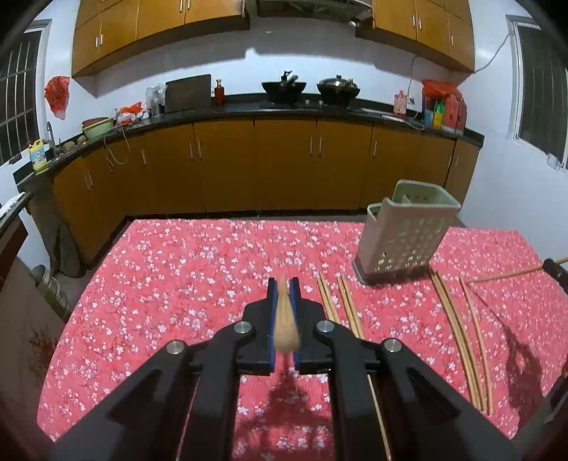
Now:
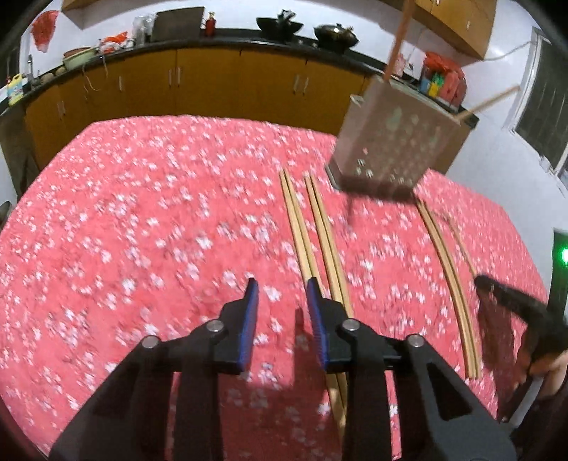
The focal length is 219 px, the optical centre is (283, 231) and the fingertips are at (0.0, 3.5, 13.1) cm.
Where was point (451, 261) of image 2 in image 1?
[459, 322]
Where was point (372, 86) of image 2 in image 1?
[382, 210]
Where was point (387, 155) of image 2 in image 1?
[401, 251]
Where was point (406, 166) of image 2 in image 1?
[418, 253]
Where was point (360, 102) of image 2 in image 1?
[375, 217]
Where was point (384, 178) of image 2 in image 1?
[401, 267]
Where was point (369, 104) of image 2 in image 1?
[382, 221]
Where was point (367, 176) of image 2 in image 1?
[386, 269]
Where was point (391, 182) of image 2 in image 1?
[407, 267]
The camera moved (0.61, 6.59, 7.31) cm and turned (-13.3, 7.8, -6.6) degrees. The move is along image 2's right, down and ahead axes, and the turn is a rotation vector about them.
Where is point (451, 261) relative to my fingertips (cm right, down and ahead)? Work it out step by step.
Match in image 1: (459, 322)
Lens distortion: too large to triangulate
Depth by eye ≈ 21.1 cm
Right of the camera ≈ 20.9 cm
Down from the camera ≈ 3.8 cm
Offset = (right, down, depth) − fingertips = (20.9, 3.8, 21.1) − (0.0, 3.5, 13.1) = (20.9, 0.3, 8.0) cm
Would closing now pinch that exact spot? no
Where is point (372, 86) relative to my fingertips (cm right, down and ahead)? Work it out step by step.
Match in image 1: (382, 210)
Lens distortion: too large to triangulate
Depth by eye ≈ 15.7 cm
Right of the camera ≈ 8.2 cm
Down from the camera ≈ -13.4 cm
Offset = (right, down, depth) − fingertips = (8.2, -13.4, 15.7) − (0.0, 3.5, 13.1) = (8.2, -16.9, 2.6) cm
Would closing now pinch that exact spot? no
